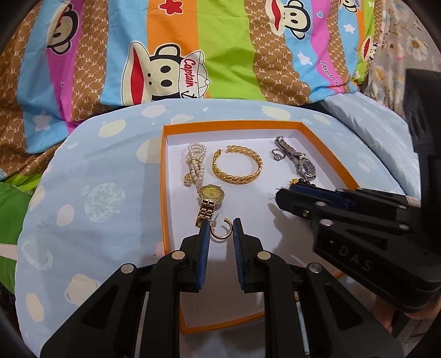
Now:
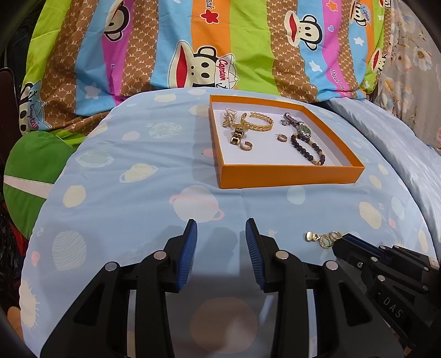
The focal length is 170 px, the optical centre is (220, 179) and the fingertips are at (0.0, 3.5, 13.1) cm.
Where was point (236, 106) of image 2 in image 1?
[205, 138]
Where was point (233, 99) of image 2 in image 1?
[199, 126]
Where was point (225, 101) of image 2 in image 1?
[187, 132]
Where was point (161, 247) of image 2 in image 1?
out of view
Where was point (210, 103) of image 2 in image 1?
[163, 139]
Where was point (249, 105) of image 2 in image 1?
[225, 133]
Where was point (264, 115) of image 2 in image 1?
[247, 148]
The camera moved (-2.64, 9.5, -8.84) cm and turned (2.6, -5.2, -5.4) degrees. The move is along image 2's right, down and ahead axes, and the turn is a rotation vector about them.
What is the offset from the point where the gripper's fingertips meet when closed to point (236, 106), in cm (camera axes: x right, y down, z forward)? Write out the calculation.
Same point in image 1: (205, 138)
Lens distortion: too large to triangulate
Estimated depth ~ 30.8 cm
Right of the camera ~ 3.2 cm
Down from the camera ~ -14.1 cm
From the fingertips = (right, down, depth) - fingertips = (3.2, -14.1, 30.8) - (0.0, 3.5, 13.1) = (3.2, -17.6, 17.7) cm
Would the fingertips close on that exact spot? no
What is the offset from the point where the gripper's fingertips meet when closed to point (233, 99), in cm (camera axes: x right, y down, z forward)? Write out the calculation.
Same point in image 1: (199, 126)
Lens distortion: too large to triangulate
Estimated depth ~ 29.9 cm
Right of the camera ~ 2.5 cm
Down from the camera ~ -15.3 cm
From the fingertips = (right, down, depth) - fingertips = (2.5, -15.3, 29.9) - (0.0, 3.5, 13.1) = (2.5, -18.8, 16.8) cm
Would the fingertips close on that exact spot? no
